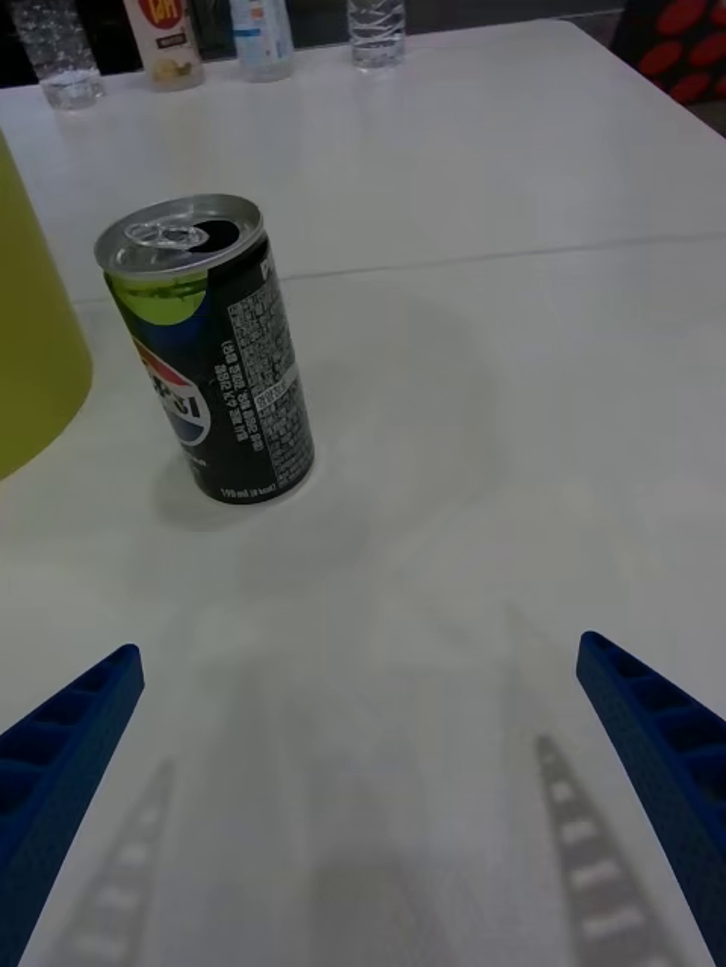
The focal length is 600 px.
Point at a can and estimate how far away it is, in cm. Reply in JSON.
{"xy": [214, 354], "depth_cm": 18.5}
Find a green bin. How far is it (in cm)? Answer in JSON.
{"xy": [31, 333], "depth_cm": 25.6}
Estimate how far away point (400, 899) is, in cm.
14.5
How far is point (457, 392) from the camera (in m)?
0.275
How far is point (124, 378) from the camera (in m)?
0.309
